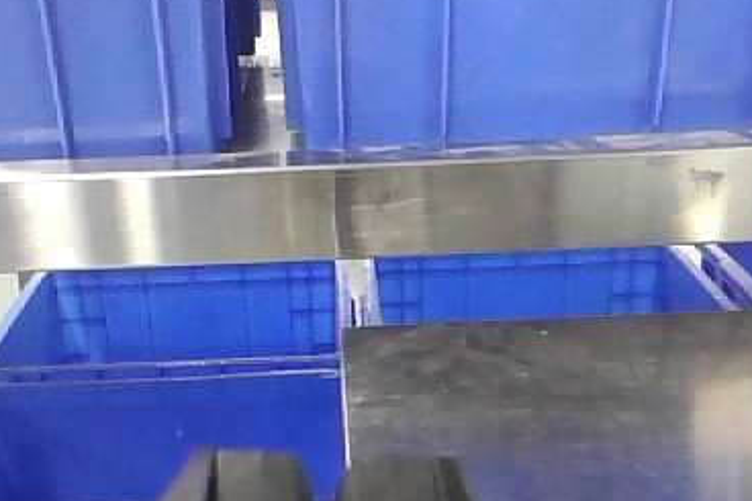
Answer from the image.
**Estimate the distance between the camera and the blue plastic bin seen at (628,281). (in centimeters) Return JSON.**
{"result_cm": 140.6}

